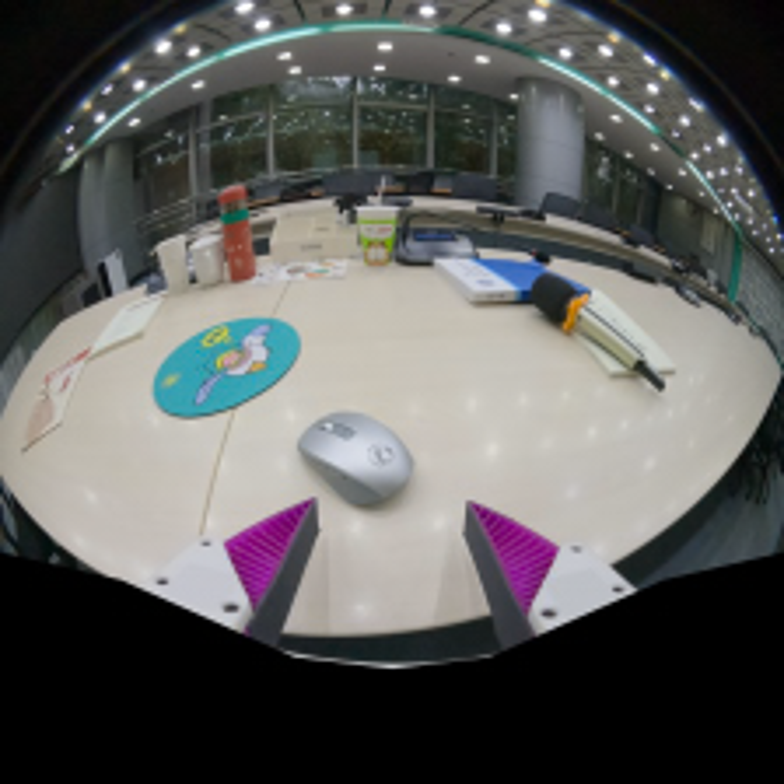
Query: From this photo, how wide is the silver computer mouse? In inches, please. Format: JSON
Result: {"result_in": 2.3}
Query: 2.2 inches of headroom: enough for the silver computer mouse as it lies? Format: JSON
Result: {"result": true}
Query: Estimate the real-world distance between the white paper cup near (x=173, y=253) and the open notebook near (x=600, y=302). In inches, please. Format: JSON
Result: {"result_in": 38.0}
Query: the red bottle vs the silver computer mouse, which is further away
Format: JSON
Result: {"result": "red bottle"}
